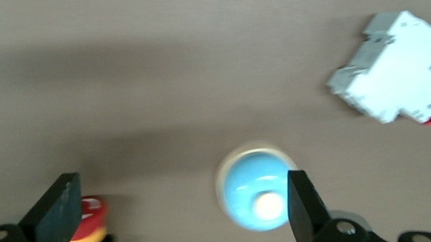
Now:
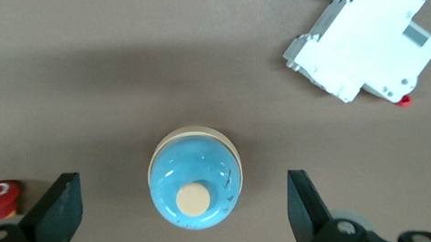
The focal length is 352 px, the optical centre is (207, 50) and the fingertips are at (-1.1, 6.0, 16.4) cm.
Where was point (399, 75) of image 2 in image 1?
[426, 101]
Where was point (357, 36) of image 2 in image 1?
[396, 71]
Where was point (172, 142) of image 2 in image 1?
[241, 159]
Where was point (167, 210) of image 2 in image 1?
[241, 215]
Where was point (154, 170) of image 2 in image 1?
[229, 182]
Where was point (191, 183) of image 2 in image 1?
[263, 193]
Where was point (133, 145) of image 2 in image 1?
[203, 159]
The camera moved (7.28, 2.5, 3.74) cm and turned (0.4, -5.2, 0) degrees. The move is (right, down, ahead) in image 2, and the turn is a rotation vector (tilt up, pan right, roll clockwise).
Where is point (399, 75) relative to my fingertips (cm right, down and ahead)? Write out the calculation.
Same point in image 1: (426, 101)
Lens distortion: small
Without the rotation = (426, 101) rotated by (-0.4, 5.2, 0) degrees = (473, 107)
Shift in x = 473 - 399 = 74 px
Pixels from centre = 473 - 207 = 266 px
Depth = (focal length * move right - pixels from centre * move ahead) / shift = (352 * 7.28 - 266 * 3.74) / 74 = (2562.56 - 994.84) / 74 = 1567.72 / 74 = 21.2 cm
Right of the camera = (x - centre x) * depth / focal length = (399 - 207) * 21.2 / 352 = 11.6 cm
Down from the camera = (y - centre y) * depth / focal length = (75 - 50) * 21.2 / 352 = 1.5 cm
From the fingertips = (right, down, depth) - fingertips = (11.6, 1.5, 21.2) - (-1.1, 6.0, 16.4) = (12.7, -4.5, 4.8) cm
Would closing now pinch that exact spot? no
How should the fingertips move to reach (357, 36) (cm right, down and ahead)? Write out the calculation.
Same point in image 1: (396, 71)
Lens distortion: small
Without the rotation = (396, 71) rotated by (-0.4, 5.2, 0) degrees = (439, 75)
Shift in x = 439 - 357 = 82 px
Pixels from centre = 439 - 207 = 232 px
Depth = (focal length * move right - pixels from centre * move ahead) / shift = (352 * 7.28 - 232 * 3.74) / 82 = (2562.56 - 867.68) / 82 = 1694.88 / 82 = 20.7 cm
Right of the camera = (x - centre x) * depth / focal length = (357 - 207) * 20.7 / 352 = 8.8 cm
Down from the camera = (y - centre y) * depth / focal length = (36 - 50) * 20.7 / 352 = -0.8 cm
From the fingertips = (right, down, depth) - fingertips = (8.8, -0.8, 20.7) - (-1.1, 6.0, 16.4) = (9.9, -6.8, 4.3) cm
Would closing now pinch that exact spot? no
